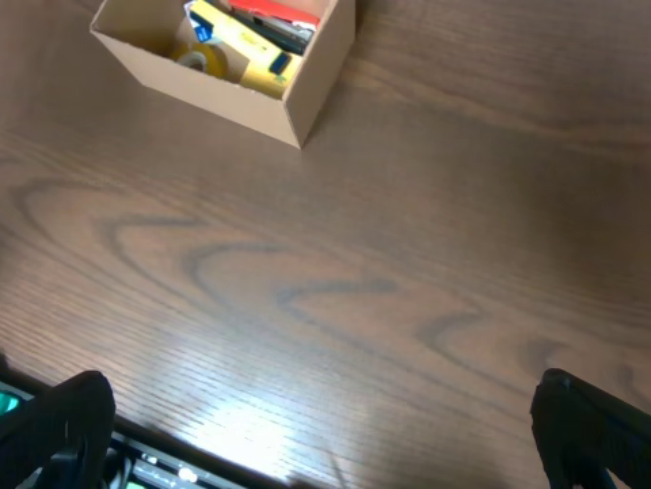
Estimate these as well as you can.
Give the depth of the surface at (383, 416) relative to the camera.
Along the camera's viewing axis, the surface at (383, 416) is 39.4 centimetres out.
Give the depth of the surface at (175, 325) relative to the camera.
Along the camera's viewing axis, the surface at (175, 325) is 42.1 centimetres out.
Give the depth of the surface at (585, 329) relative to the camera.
Along the camera's viewing axis, the surface at (585, 329) is 39.5 centimetres out.
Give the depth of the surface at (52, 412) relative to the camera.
Along the camera's viewing axis, the surface at (52, 412) is 7.8 centimetres out.
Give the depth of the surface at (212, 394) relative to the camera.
Along the camera's viewing axis, the surface at (212, 394) is 40.8 centimetres out.
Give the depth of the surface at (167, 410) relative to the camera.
Along the camera's viewing axis, the surface at (167, 410) is 40.8 centimetres out.
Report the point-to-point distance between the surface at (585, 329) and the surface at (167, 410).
The surface at (585, 329) and the surface at (167, 410) are 38.8 centimetres apart.
